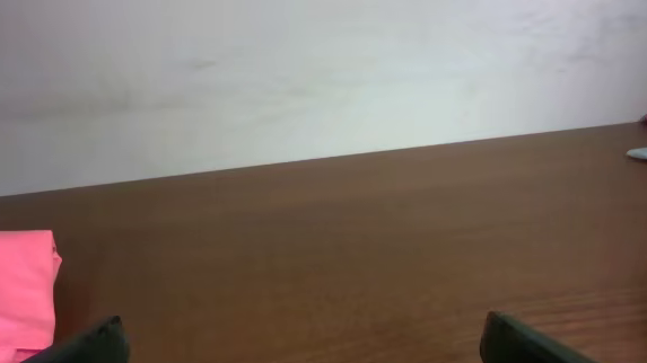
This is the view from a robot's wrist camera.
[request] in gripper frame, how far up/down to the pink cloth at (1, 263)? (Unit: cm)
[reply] 11.7 cm down
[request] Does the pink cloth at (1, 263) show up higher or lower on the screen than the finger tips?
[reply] higher
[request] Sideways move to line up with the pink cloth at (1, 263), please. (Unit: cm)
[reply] 27.1 cm to the left
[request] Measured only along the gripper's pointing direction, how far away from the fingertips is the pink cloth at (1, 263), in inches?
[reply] 7.6 in
